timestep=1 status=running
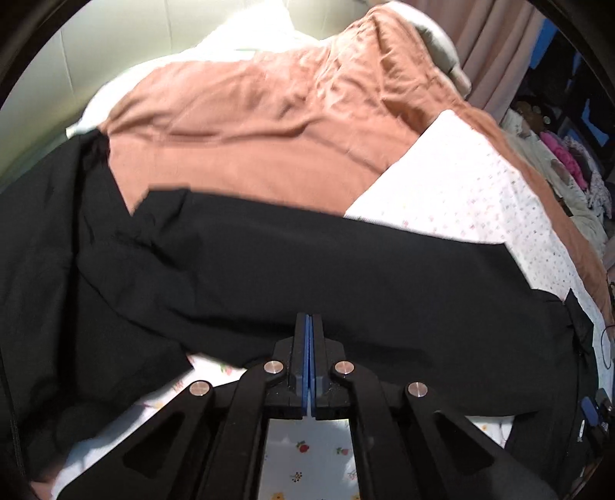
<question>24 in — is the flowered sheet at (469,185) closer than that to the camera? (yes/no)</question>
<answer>Yes</answer>
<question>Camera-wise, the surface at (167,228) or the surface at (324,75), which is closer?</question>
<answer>Pretty sure it's the surface at (167,228).</answer>
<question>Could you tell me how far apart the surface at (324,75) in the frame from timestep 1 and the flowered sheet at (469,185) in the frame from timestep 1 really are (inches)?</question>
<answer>Estimated: 14.0 in.</answer>
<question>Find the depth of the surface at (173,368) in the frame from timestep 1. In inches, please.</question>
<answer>3.9 in from the camera.</answer>
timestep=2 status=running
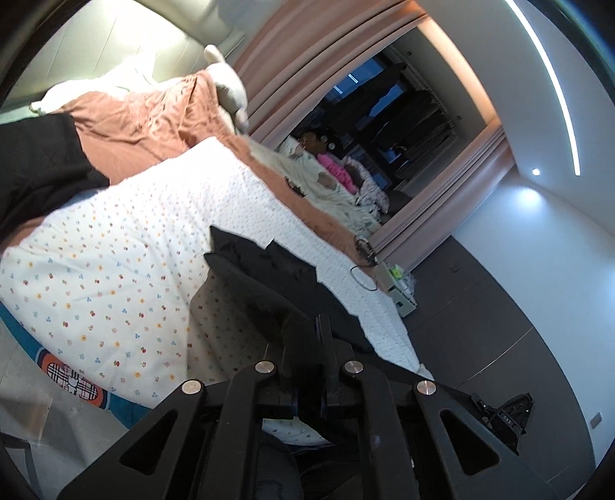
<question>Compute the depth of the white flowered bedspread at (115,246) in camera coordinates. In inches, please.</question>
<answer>Maybe 11.3 in.</answer>
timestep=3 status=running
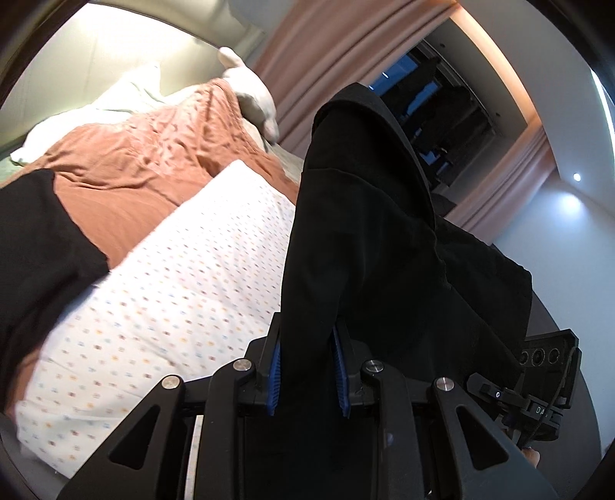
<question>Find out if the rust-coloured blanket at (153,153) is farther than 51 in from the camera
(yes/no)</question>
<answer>No</answer>
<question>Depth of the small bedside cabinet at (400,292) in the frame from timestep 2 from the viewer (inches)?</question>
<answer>About 73.1 in from the camera.</answer>
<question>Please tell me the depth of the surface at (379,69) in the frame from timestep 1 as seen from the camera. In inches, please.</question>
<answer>Somewhere near 13.7 in.</answer>
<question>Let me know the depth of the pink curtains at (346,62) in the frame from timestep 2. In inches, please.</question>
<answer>Looks like 46.1 in.</answer>
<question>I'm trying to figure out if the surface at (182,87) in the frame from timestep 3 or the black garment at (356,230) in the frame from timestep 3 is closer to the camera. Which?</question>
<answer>The black garment at (356,230) in the frame from timestep 3 is the nearer one.</answer>
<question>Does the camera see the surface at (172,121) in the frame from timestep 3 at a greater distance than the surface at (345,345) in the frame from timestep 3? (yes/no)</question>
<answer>Yes</answer>
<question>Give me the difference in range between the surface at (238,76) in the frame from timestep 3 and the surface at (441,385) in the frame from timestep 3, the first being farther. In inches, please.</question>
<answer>25.5 in, approximately.</answer>
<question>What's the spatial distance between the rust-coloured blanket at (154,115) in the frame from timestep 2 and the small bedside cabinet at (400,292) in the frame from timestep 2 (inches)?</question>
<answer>About 78.7 in apart.</answer>
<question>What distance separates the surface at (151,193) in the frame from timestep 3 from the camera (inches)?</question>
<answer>I'd estimate 18.1 in.</answer>
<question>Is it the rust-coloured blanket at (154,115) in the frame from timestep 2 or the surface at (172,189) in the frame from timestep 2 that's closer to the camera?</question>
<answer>Pretty sure it's the surface at (172,189) in the frame from timestep 2.</answer>
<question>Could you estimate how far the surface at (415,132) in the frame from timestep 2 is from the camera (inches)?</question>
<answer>Depth: 72.7 in.</answer>
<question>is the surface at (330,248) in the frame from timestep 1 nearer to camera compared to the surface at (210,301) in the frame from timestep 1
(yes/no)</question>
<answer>No</answer>
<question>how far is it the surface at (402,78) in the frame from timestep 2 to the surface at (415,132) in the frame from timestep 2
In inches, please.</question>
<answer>roughly 26.4 in</answer>
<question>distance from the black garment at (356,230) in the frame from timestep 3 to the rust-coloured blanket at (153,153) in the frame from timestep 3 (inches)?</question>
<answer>roughly 26.4 in</answer>
